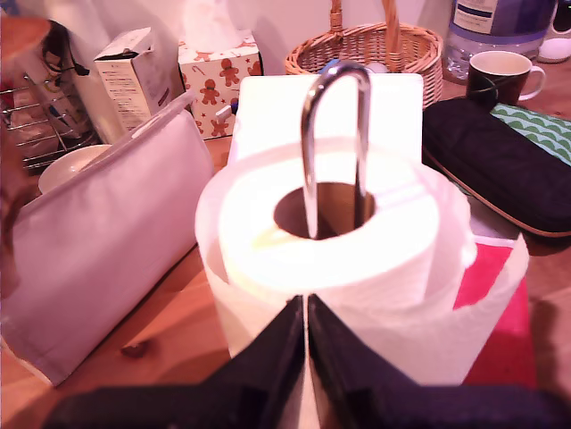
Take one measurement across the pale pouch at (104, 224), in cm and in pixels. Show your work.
True size ≈ 12.9 cm
Edge pixels: (62, 184), (160, 278)
Size in the image = √((160 − 62)² + (278 − 184)²) = 136 px
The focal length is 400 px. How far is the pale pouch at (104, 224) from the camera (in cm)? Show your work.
Distance = focal length × true size / size in the image = 400 × 12.9 / 136 = 37.9 cm
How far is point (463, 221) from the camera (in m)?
0.16
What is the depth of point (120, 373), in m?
0.36
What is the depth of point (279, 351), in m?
0.09
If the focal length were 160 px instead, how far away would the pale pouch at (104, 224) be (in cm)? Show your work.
Distance = focal length × true size / size in the image = 160 × 12.9 / 136 = 15.2 cm
